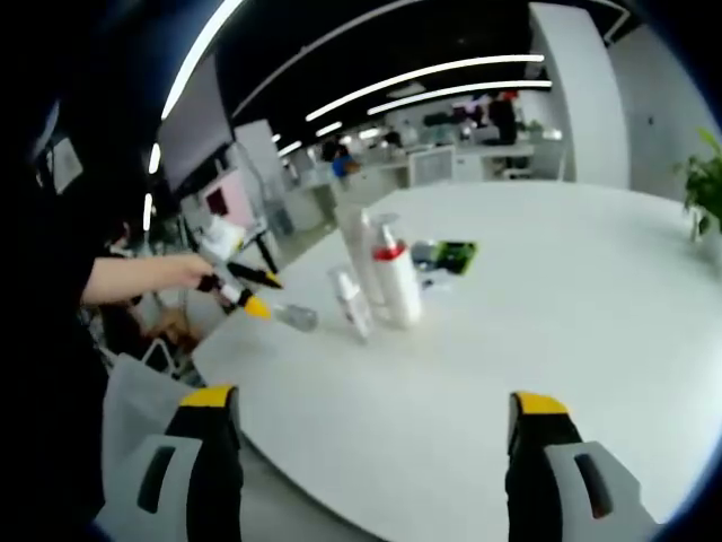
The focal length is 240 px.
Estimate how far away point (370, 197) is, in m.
2.77
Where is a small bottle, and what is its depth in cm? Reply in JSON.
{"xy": [395, 270], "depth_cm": 30.0}
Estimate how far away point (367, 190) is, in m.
2.74
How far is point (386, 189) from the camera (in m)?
2.63
